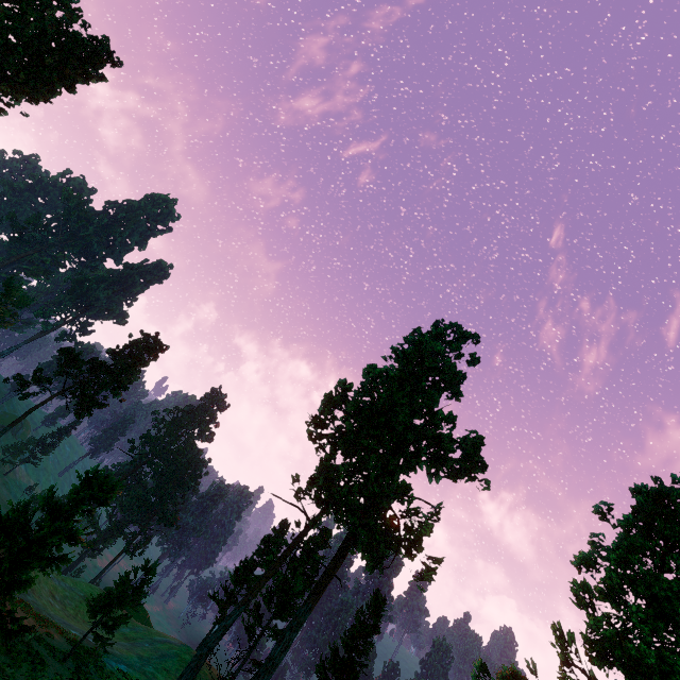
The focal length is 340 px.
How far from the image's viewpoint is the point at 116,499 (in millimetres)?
72500

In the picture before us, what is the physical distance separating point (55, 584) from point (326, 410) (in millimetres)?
35499

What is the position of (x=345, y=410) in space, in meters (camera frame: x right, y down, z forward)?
(0.56, 6.75, 32.50)

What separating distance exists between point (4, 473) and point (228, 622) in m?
85.6

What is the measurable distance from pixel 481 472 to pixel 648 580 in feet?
47.5

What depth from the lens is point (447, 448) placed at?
85.6 ft

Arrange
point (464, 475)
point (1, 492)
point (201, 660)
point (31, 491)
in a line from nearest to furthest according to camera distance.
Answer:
point (201, 660) < point (464, 475) < point (1, 492) < point (31, 491)

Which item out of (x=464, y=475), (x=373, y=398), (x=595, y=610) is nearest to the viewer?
(x=595, y=610)

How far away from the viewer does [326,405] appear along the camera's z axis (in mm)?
28781

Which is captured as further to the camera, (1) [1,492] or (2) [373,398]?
(1) [1,492]

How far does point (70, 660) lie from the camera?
69.7 feet

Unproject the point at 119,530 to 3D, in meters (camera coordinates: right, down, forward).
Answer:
(-45.07, 38.99, 69.50)

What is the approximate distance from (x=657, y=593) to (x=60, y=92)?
57374mm

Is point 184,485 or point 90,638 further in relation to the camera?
point 184,485

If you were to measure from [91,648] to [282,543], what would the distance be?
15.4m

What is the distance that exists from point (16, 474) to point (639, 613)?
111 meters

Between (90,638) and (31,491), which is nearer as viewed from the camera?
(90,638)

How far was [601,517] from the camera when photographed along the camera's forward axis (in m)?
15.5

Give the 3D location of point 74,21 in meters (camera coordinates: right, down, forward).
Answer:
(-36.16, -43.40, 46.38)

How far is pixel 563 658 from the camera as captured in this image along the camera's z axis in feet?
34.6

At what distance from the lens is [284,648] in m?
22.2

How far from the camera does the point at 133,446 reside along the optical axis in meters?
67.1

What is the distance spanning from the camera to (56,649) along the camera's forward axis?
20953mm
